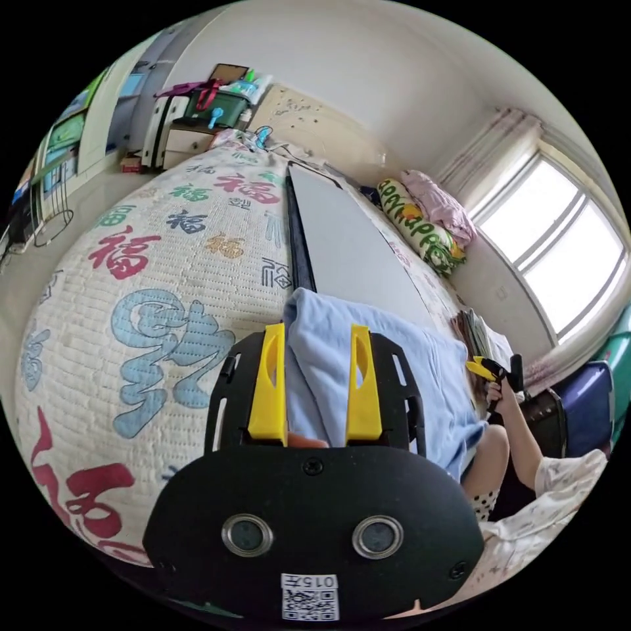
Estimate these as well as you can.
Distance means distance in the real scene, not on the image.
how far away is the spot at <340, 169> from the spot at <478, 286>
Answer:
212.8 cm
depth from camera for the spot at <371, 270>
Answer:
60.7 cm
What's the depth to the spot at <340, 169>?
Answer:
186.3 cm
